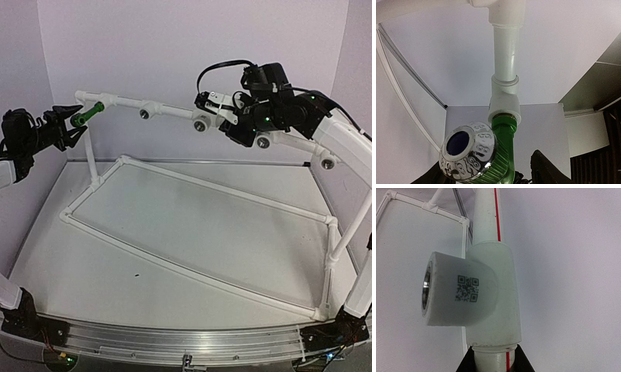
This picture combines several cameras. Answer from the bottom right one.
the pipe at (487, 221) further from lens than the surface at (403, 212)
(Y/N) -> N
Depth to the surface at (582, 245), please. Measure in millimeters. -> I'd estimate 368 mm.
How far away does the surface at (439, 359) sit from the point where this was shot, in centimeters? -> Around 36.8 cm.
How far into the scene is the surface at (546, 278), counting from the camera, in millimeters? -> It's about 477 mm away.
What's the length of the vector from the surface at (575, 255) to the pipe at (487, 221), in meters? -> It comes to 0.397 m.
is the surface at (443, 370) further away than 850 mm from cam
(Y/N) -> N
